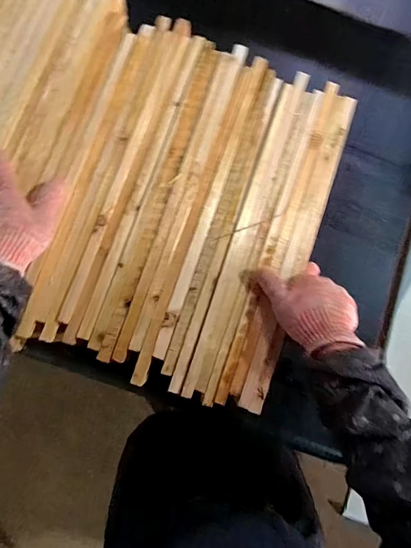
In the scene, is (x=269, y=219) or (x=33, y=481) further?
(x=33, y=481)

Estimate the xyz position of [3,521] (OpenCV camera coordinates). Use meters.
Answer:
(-0.728, 0.897, 1.327)

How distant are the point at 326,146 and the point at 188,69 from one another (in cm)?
24.2

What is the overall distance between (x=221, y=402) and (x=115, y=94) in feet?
1.550

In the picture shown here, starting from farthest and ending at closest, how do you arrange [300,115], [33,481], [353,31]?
[33,481], [353,31], [300,115]

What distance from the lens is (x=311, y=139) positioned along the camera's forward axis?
0.539 metres

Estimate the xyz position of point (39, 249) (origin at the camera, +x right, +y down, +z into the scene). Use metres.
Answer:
(-0.217, -0.032, 0.479)

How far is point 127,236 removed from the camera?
505mm

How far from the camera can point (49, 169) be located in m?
0.516

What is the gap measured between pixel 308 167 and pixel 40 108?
0.403m

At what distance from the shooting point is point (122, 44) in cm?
55.2

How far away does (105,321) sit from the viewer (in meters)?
0.485

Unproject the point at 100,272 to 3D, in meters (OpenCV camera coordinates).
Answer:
(-0.143, -0.002, 0.496)

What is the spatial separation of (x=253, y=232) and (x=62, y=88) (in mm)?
356

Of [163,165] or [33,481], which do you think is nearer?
[163,165]

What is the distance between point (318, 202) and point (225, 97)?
21.6 cm

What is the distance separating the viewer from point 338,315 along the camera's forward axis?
1.473ft

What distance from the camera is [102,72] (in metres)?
0.544

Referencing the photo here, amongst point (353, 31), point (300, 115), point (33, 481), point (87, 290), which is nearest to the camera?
point (87, 290)

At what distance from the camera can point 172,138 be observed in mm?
532

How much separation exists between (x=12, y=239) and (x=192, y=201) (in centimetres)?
23.7

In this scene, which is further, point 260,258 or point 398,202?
point 398,202

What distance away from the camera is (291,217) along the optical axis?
1.696 ft
